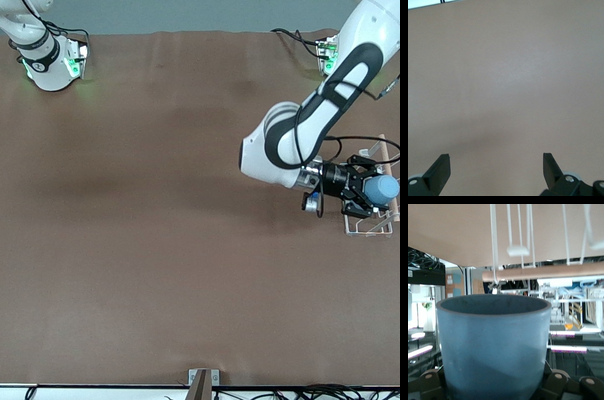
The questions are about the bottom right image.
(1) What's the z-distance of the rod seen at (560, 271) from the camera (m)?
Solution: Its depth is about 0.182 m.
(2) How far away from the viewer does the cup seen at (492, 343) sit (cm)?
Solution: I'd estimate 7.8 cm.
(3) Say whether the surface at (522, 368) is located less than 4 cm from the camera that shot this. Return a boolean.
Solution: false
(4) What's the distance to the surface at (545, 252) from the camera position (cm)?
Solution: Around 69.5 cm.
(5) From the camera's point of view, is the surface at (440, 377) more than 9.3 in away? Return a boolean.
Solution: false
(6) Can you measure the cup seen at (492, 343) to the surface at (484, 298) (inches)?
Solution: 2.7 in or so.
